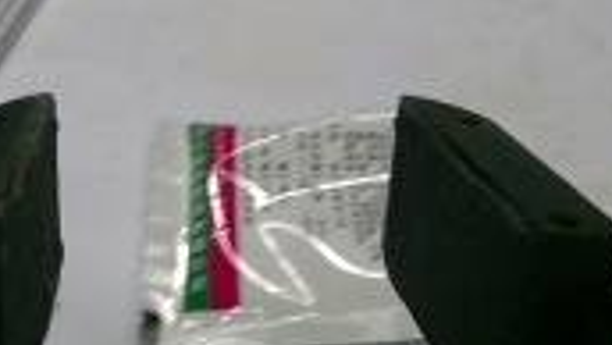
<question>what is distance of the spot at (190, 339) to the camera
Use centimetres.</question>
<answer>17.7cm</answer>
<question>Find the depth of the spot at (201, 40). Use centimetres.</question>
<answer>24.4cm</answer>
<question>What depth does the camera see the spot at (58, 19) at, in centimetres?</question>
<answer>25.0cm</answer>
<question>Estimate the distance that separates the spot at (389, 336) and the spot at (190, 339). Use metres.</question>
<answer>0.045m</answer>
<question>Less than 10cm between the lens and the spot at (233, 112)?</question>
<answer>nope</answer>
